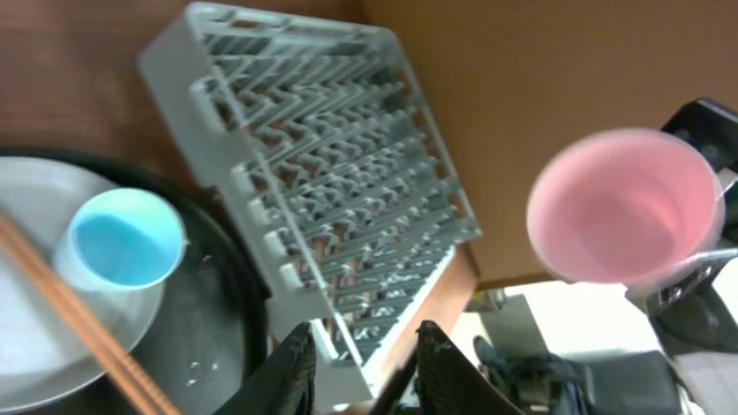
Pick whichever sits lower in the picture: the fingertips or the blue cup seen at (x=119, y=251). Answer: The fingertips are lower in the picture.
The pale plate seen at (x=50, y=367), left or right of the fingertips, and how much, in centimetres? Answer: About 24.5 cm to the left, I think.
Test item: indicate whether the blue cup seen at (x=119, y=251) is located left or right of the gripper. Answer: Should be left.
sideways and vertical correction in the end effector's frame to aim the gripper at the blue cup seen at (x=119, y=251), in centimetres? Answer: Go 21.3 cm to the left and 10.0 cm down.
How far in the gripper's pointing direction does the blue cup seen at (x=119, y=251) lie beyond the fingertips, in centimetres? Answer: I'd say 19.6 cm.
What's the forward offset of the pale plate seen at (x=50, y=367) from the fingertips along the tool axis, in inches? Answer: Looks like 5.1 in.
